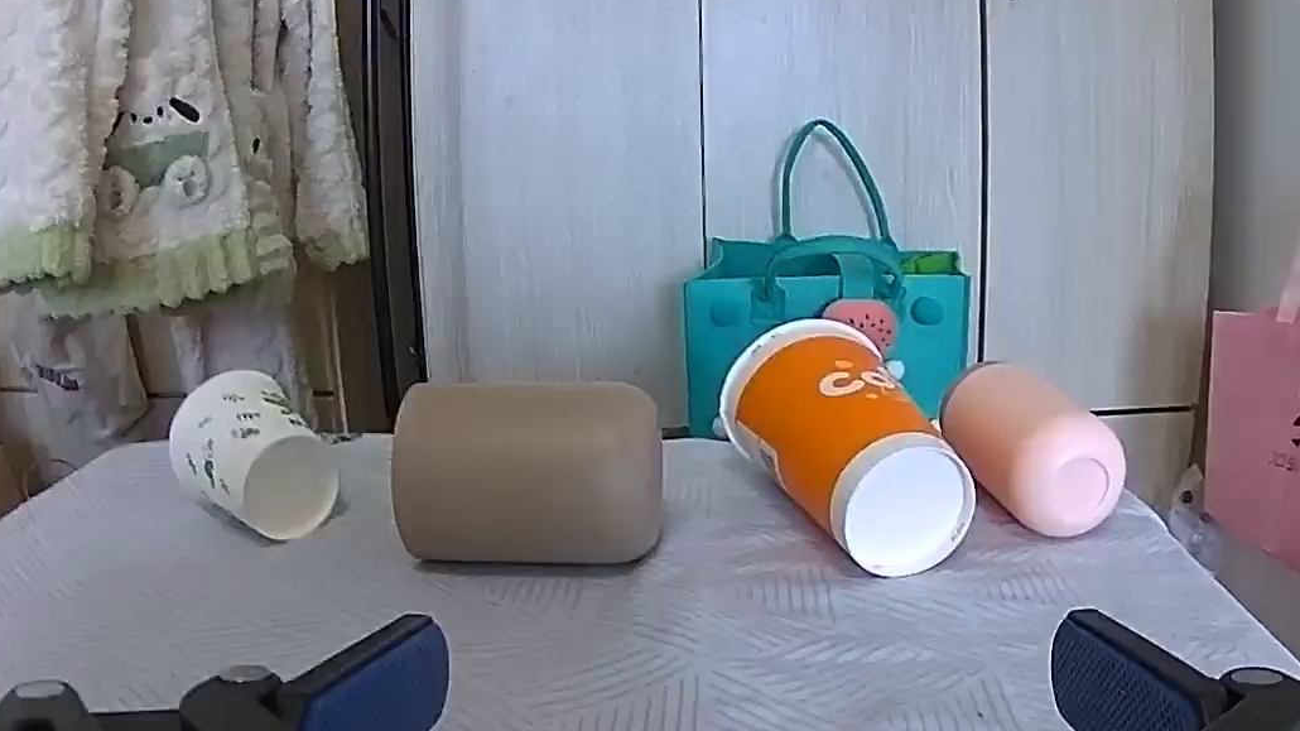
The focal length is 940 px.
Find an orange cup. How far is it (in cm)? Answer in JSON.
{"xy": [814, 409], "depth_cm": 40.4}
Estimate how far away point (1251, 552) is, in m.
1.055
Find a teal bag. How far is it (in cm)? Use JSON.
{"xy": [751, 289], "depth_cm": 93.0}
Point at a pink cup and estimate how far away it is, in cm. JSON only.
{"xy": [1053, 466], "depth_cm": 39.2}
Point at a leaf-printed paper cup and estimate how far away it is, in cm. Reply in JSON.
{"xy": [246, 455], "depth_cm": 37.6}
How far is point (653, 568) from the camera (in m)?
0.377
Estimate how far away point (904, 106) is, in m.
1.085
